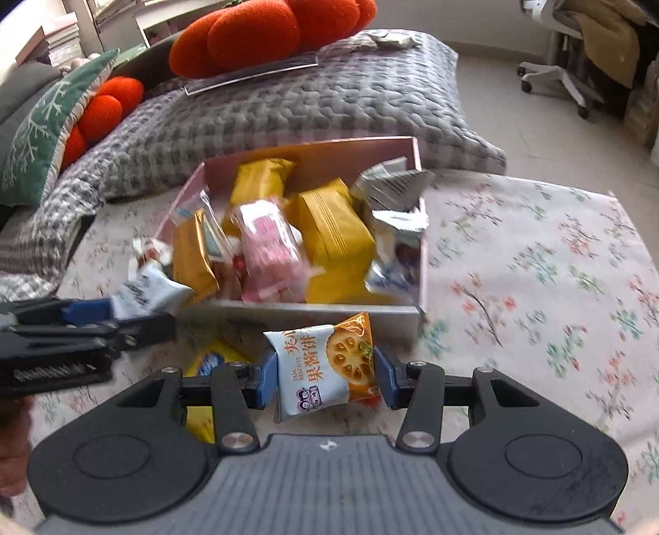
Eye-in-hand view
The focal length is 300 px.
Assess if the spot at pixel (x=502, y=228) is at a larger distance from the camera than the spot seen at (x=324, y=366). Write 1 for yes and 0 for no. 1
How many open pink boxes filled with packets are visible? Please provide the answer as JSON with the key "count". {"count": 1}
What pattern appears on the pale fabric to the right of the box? A floral pattern with sprigs and leaves.
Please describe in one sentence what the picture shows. A gripper holds a small white and orange packet in front of an open box of assorted wrapped packets, which rests on a patterned cloth with cushions and an office chair in the background.
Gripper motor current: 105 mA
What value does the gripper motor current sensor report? 105 mA
